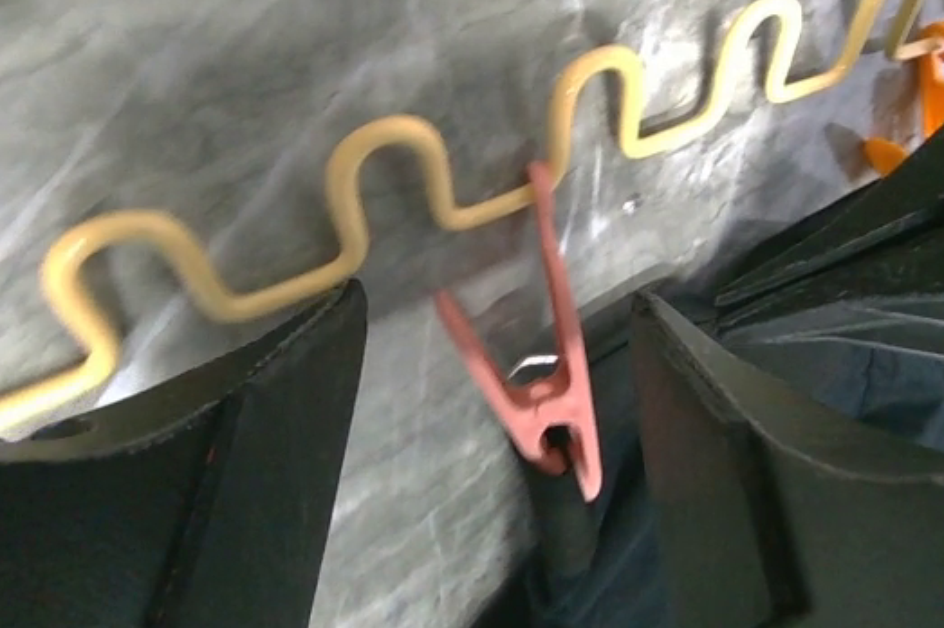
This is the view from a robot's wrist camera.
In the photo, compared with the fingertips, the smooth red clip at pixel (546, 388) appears lower.
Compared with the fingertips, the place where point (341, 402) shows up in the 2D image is lower.
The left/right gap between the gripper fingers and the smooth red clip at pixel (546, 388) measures 11 mm right.
